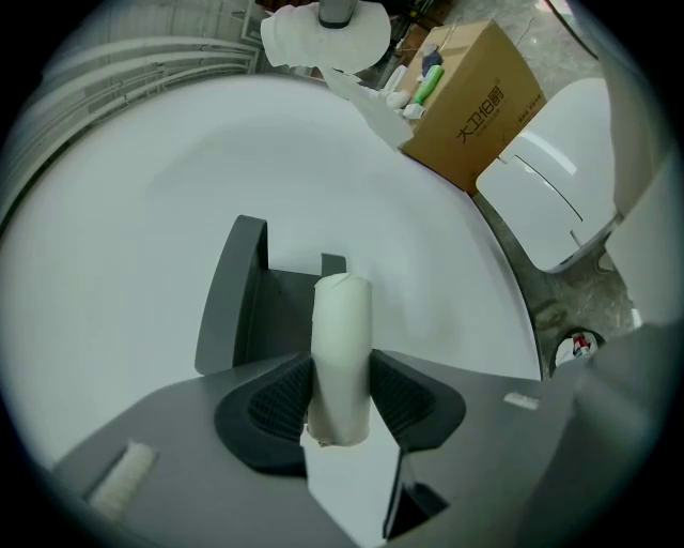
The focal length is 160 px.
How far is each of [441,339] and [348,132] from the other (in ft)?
2.543

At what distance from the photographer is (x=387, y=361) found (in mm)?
84

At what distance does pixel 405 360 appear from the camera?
8.1cm

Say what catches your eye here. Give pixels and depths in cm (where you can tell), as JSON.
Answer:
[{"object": "holder", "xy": [251, 311]}, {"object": "old roll", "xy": [340, 354], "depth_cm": 9.7}]

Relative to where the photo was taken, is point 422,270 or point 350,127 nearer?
point 422,270

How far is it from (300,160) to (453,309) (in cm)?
47.0

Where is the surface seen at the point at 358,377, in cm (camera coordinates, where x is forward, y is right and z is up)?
(9.5, 1.0, -7.0)

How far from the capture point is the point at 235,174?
24.3 centimetres

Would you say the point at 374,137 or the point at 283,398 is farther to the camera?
the point at 374,137

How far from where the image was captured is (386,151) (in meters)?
0.572

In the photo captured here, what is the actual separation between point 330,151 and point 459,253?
0.462 meters

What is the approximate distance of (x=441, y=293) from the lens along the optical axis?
288 millimetres

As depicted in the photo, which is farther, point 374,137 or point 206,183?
point 374,137

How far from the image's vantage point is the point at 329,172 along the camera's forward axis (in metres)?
0.338

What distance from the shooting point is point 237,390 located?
46 millimetres

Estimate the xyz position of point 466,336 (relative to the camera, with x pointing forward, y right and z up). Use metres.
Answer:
(0.264, 0.244, -0.130)

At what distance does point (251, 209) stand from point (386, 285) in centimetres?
24.2

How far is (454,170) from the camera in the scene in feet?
2.257
